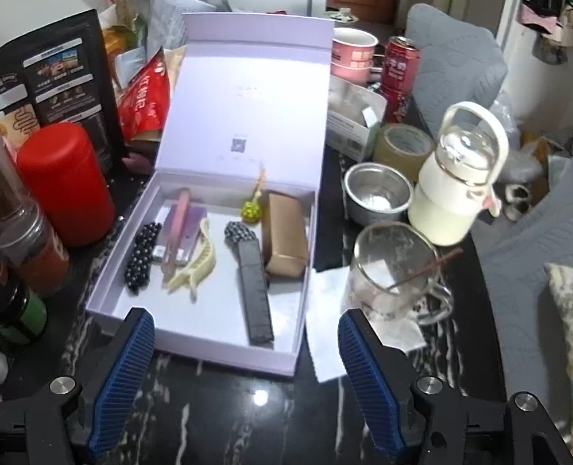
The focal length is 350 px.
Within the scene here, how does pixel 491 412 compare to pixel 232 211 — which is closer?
pixel 491 412

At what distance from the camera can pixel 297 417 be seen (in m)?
0.32

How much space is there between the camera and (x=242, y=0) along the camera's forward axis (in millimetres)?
888

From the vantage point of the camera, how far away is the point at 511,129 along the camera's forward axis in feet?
5.59

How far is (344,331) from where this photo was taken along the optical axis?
11.7cm

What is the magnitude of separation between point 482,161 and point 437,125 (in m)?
0.35

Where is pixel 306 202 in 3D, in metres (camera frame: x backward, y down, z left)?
(-0.457, -0.038, -0.026)

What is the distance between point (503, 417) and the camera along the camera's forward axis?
71 mm

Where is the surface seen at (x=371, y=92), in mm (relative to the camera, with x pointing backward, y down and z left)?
(-508, -214, -135)

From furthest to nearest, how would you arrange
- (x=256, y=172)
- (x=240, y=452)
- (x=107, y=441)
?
(x=256, y=172)
(x=240, y=452)
(x=107, y=441)

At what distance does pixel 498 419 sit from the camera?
7.1cm

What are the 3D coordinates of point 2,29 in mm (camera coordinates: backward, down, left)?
(-341, -313, 426)

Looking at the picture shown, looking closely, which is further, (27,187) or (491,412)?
(27,187)

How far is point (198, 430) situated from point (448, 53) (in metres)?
0.84

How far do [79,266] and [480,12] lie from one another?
7.930 ft

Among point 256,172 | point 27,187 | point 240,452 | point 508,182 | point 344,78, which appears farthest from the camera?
point 508,182

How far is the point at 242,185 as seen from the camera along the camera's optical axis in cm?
45.2

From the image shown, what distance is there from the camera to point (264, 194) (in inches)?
18.03

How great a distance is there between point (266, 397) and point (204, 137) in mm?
330

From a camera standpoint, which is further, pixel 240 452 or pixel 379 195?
pixel 379 195

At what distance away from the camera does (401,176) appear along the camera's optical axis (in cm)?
47.5

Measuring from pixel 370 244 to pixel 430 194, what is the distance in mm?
126

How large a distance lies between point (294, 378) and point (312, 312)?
0.08 m
